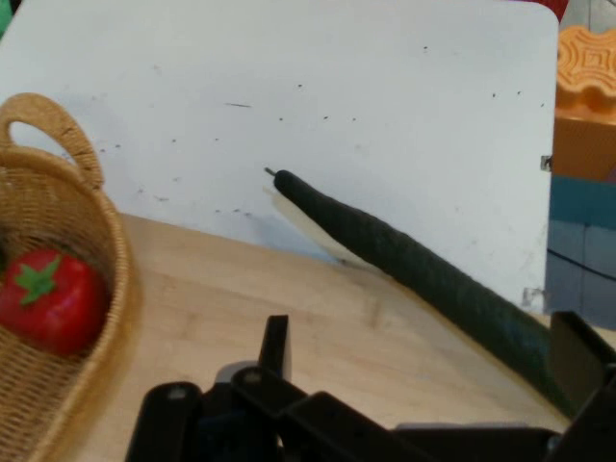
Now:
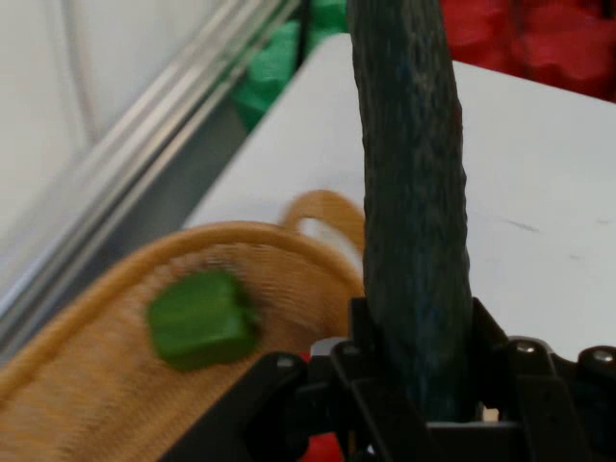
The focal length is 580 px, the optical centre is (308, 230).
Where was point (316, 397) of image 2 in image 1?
moved
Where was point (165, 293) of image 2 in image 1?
out of view
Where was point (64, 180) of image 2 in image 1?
out of view
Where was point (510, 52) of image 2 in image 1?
out of view
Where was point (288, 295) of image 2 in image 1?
[29, 214]
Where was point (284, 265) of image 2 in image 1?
[14, 184]
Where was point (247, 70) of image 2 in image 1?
out of view
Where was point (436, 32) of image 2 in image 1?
out of view
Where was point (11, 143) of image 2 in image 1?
out of view
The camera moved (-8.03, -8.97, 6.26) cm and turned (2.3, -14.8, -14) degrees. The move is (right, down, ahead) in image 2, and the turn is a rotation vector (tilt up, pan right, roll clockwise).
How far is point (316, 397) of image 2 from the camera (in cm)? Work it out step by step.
Same point in image 1: it moved, so can't triangulate
Depth by eye: about 13.1 cm
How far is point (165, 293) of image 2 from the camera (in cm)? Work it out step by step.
Same point in image 1: out of view, so can't triangulate
Depth by eye: about 46.0 cm
